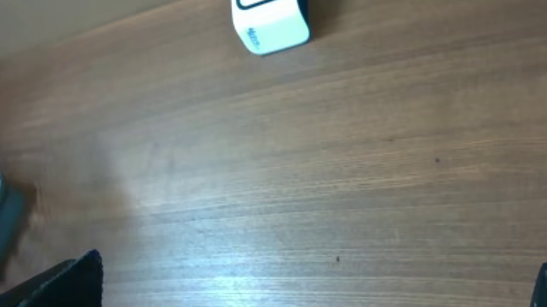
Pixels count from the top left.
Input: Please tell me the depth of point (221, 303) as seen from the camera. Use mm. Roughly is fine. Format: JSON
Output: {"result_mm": 467}
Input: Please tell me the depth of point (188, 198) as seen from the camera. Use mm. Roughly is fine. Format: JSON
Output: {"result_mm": 551}
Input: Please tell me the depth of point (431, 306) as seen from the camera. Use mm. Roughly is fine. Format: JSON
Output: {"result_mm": 371}
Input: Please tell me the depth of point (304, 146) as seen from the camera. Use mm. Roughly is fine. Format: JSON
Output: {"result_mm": 505}
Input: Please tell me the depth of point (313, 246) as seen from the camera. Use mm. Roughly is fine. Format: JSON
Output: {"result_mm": 447}
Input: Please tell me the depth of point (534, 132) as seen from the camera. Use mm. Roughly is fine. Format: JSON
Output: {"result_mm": 390}
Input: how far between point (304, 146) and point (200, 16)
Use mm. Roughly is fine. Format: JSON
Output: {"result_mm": 331}
